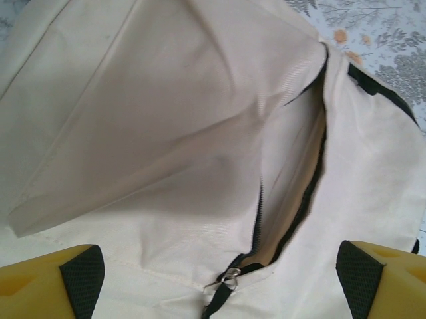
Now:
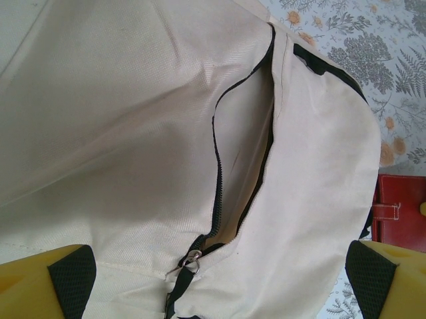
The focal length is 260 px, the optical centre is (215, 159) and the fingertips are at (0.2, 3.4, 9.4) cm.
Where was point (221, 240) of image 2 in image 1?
[258, 259]
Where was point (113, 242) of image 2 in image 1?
[161, 254]
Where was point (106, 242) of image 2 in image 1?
[155, 253]
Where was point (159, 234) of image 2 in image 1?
[202, 251]
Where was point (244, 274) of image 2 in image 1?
[279, 293]
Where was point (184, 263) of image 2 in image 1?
[223, 279]
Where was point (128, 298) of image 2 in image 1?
[168, 306]
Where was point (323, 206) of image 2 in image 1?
[365, 231]
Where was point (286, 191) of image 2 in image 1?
[326, 214]
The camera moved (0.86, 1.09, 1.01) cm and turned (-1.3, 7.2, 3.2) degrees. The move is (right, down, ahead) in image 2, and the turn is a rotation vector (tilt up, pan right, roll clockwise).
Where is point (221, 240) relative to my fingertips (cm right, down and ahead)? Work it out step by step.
Match in image 1: (258, 259)
Lens distortion: small
Corrected for the turn = (258, 259) rotated by (1.3, -7.2, -3.2) degrees = (230, 249)
Parallax in x = 230 - 221 = 9 px, too small to triangulate
Depth ~ 19.6 cm
Right of the camera = (x - centre x) * depth / focal length = (221 - 215) * 19.6 / 260 = 0.5 cm
Down from the camera = (y - centre y) * depth / focal length = (240 - 159) * 19.6 / 260 = 6.1 cm
From the fingertips = (right, down, depth) - fingertips = (0.5, 6.1, 19.6) - (0.2, 3.4, 9.4) = (0.3, 2.7, 10.2) cm
Would closing now pinch that exact spot? no
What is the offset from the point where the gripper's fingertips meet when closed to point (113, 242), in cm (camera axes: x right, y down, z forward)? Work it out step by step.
Match in image 1: (161, 254)
Lens distortion: small
Corrected for the turn = (161, 254) rotated by (1.3, -7.2, -3.2) degrees = (132, 254)
Parallax in x = 132 - 113 = 19 px
Pixels from centre = 132 - 215 = -83 px
Depth = (focal length * move right - pixels from centre * move ahead) / parallax = (260 * 0.86 - (-83) * 1.01) / 19 = (223.6 - (-83.83)) / 19 = 307.43 / 19 = 16.2 cm
Right of the camera = (x - centre x) * depth / focal length = (113 - 215) * 16.2 / 260 = -6.4 cm
Down from the camera = (y - centre y) * depth / focal length = (242 - 159) * 16.2 / 260 = 5.2 cm
From the fingertips = (right, down, depth) - fingertips = (-6.4, 5.2, 16.2) - (0.2, 3.4, 9.4) = (-6.6, 1.8, 6.8) cm
Would closing now pinch that exact spot? no
